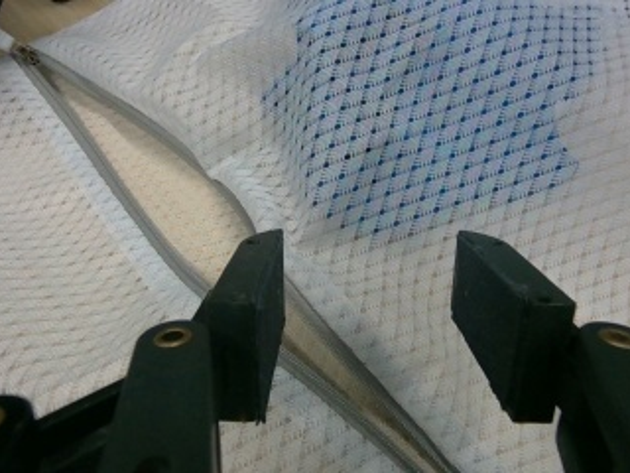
How much distance separates the camera from the point at (349, 322)? Report lengths in inches. Round it. 6 inches
What's the distance between the point at (583, 410) and the point at (134, 261)? Report lengths in inches. Round it. 6 inches
Depth of the point at (477, 401) from the viewer? Report lengths in inches. Round it. 5 inches
how far away is the point at (134, 261) from the camera in this shot
Report lengths in inches. Round it. 7 inches
Where along the depth axis is the point at (451, 225), counting from the camera? Report lengths in inches. Round it. 7 inches
distance camera the point at (217, 109)
Report lengths in inches. Round it. 8 inches
